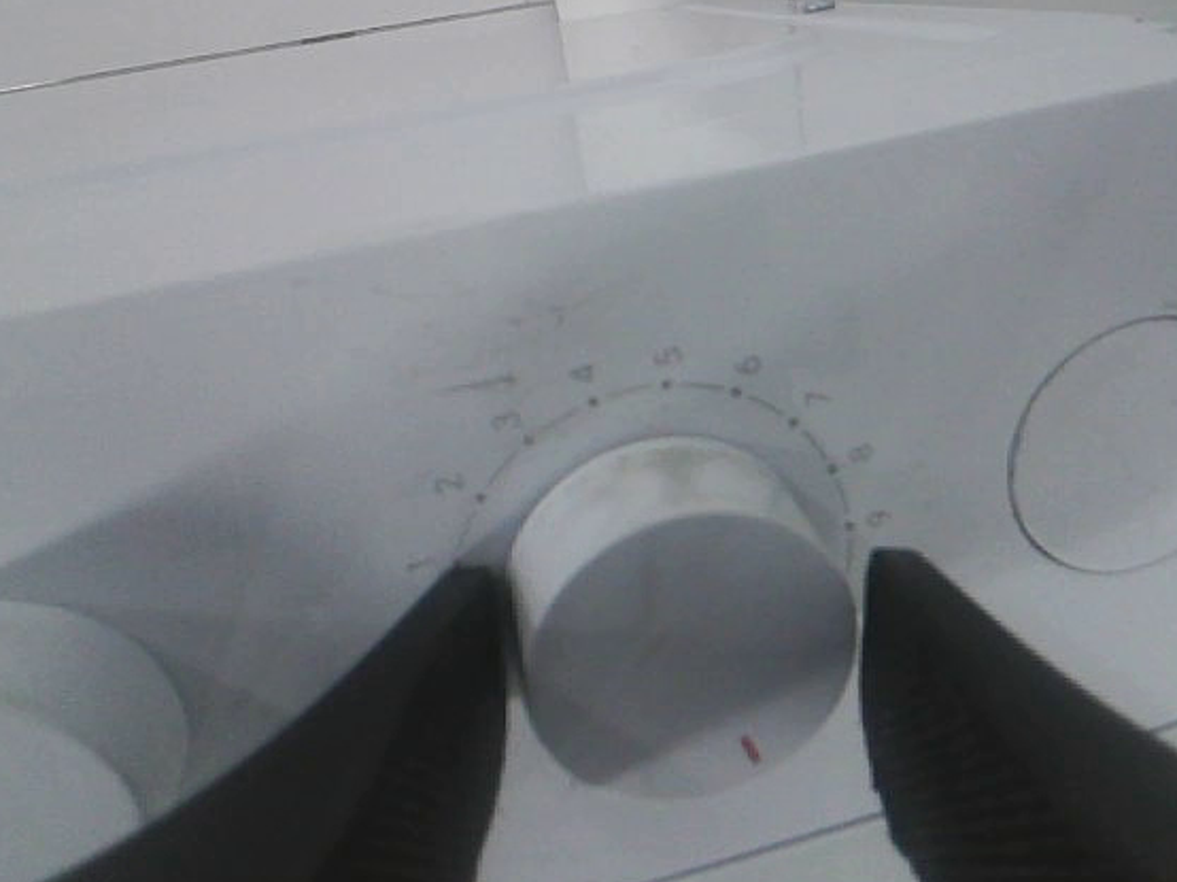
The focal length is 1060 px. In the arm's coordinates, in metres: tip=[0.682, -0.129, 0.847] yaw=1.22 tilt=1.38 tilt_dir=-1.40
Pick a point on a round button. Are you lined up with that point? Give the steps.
Round button: pixel (1135, 443)
Going straight down, the gripper lands at: (660, 637)
Error right in the image ~ -0.010 m (as if seen from straight overhead; perspective puts the point's pixel right of the landing spot)
Error up in the image ~ 0.005 m
Image right, in the arm's axes = (cos(yaw), sin(yaw)) = (cos(1.22), sin(1.22)) = (0.344, 0.939)
Image up, in the arm's axes = (-sin(yaw), cos(yaw)) = (-0.939, 0.344)
Move = error right * image right + error up * image up = -0.010 * (0.344, 0.939) + 0.005 * (-0.939, 0.344) = (-0.008, -0.008) m
Target = tip + move = (0.682, -0.129) + (-0.008, -0.008) = (0.674, -0.137) m
Distance to move = sqrt((-0.008)**2 + (-0.008)**2) = 0.011 m
Lined up (within 0.02 m)? 0.011 < 0.02, so yes
